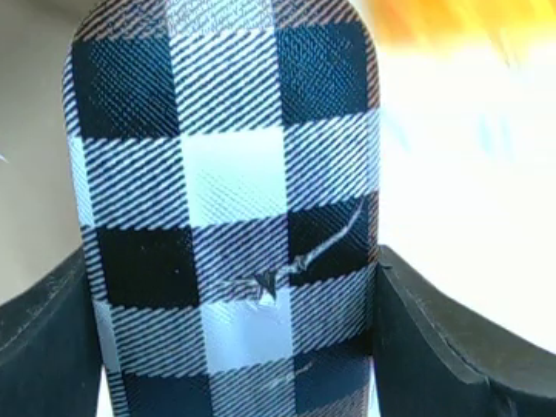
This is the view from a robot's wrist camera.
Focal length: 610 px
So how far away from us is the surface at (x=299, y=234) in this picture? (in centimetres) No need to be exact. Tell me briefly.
Roughly 11 cm from the viewpoint.

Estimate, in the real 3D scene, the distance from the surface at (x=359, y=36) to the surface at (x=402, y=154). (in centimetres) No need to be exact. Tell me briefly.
The distance is about 30 cm.

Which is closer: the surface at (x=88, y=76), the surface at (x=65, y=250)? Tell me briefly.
The surface at (x=88, y=76), it seems.

